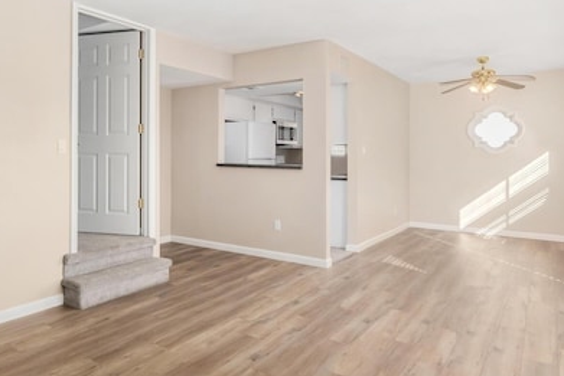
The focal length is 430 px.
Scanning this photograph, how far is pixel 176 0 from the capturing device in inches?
130

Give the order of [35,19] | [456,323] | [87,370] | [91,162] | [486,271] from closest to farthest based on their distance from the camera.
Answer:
[87,370], [35,19], [456,323], [91,162], [486,271]

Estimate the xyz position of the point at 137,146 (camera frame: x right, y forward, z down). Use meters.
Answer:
(-1.47, 4.16, -0.42)

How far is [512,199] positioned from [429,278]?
10.9 feet

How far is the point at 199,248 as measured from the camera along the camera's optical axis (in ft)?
18.7

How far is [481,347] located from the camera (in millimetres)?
3151

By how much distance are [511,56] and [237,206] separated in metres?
3.97

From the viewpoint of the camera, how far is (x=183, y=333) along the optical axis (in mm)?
3045

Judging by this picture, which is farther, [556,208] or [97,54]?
[556,208]

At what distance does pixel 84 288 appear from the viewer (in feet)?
10.9

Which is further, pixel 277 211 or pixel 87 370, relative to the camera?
pixel 277 211

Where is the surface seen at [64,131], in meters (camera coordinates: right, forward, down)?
(-1.81, 3.30, -0.46)

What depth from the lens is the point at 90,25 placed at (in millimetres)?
3955

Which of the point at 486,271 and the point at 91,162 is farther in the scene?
the point at 486,271

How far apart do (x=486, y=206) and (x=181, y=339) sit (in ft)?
19.6

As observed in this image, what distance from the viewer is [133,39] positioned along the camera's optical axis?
406 centimetres

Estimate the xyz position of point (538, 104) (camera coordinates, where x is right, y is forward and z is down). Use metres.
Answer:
(3.75, 7.02, -1.29)

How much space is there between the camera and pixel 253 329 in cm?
319

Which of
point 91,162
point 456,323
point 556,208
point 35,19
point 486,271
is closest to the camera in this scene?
point 35,19

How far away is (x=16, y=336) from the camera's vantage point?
2.79 meters

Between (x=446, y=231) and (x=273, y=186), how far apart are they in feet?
12.1

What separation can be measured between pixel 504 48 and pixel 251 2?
3.40 m

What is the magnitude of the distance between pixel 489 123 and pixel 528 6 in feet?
12.2
